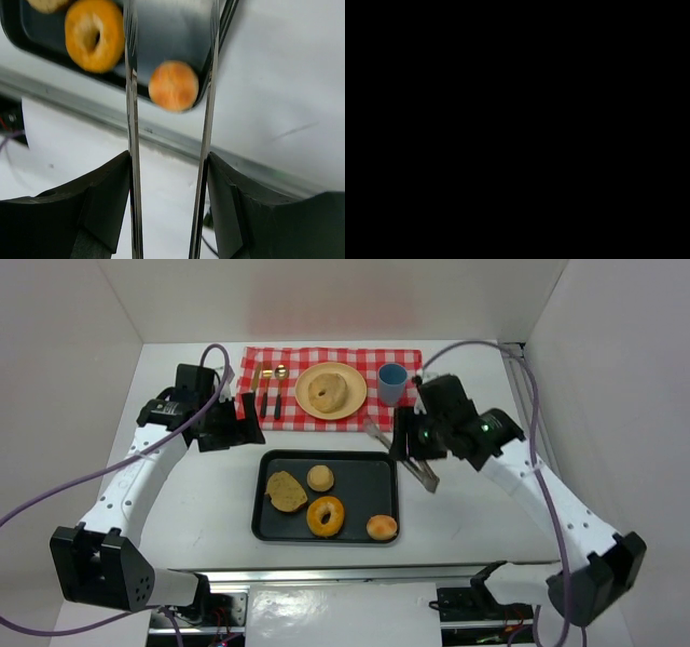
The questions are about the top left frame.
Q: What is the distance between the camera and the round roll at (173, 86)? Measure in metres.
A: Approx. 0.265 metres.
Q: What is the depth separation between the spot at pixel (119, 160) and the spot at pixel (171, 32), the farther of the two? Measure in metres.
A: Approx. 0.161 metres.
Q: Depth check: which is nearer the camera, the spot at pixel (128, 40) or the spot at pixel (334, 86)?
A: The spot at pixel (334, 86).
Q: Can you tell how far the spot at pixel (232, 90) is from the camera? Measure in metres.
A: Approx. 0.291 metres.
Q: How much distance separates the camera from the spot at pixel (207, 35)? Measure in metres.
A: Approx. 0.271 metres.
